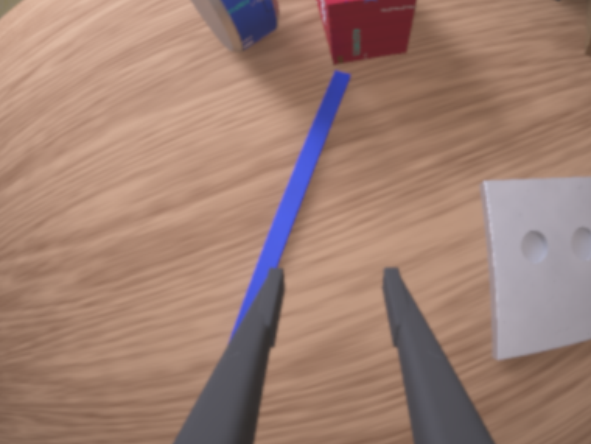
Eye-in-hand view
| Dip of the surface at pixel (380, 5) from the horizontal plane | 89° |
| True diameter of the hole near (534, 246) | 2 cm |
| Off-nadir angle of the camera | 14° |
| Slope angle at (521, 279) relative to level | 0° |
